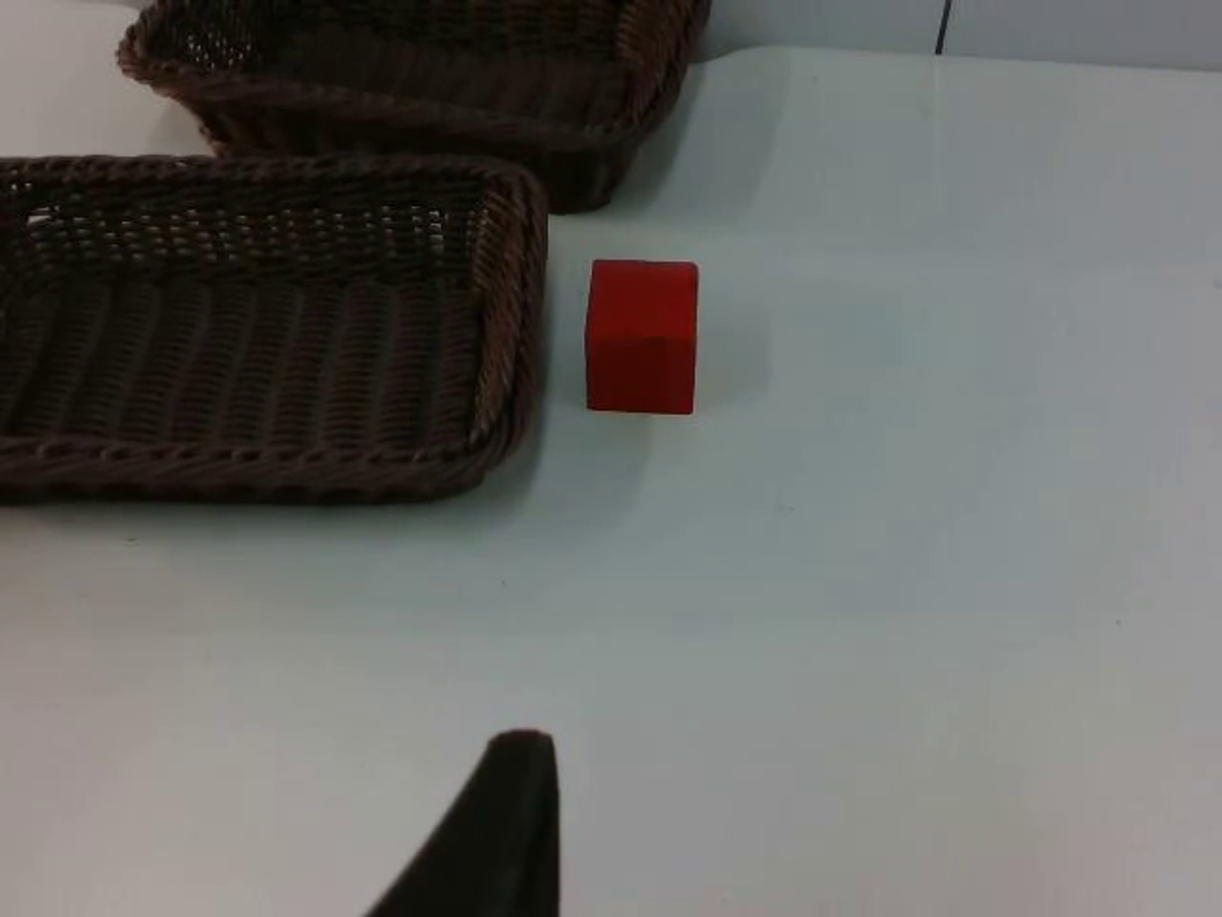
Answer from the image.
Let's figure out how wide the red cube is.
~4.7 centimetres.

